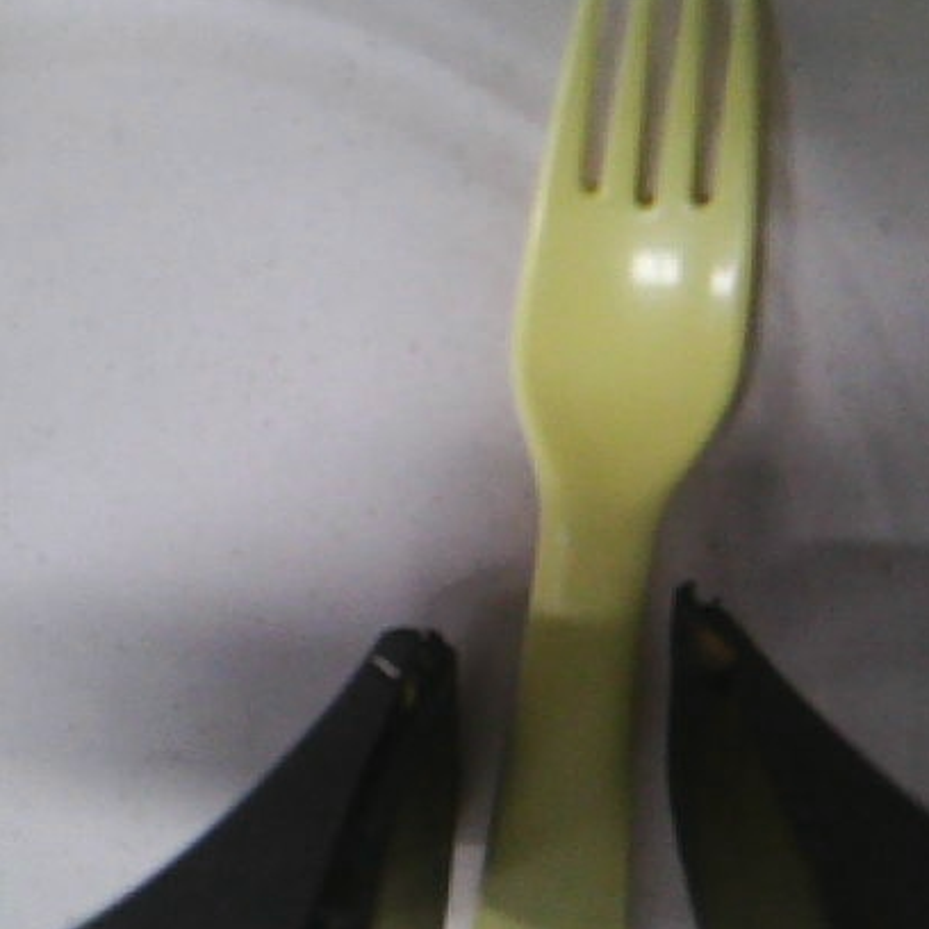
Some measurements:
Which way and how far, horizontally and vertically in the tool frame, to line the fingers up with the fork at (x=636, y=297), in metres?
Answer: right 0.008 metres, then up 0.039 metres
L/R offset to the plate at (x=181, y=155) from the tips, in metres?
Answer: left 0.043 metres
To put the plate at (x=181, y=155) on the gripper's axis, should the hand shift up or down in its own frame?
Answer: up
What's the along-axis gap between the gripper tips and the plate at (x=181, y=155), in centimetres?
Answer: 3.0 centimetres
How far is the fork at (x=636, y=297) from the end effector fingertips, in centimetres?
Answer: 4.3 centimetres
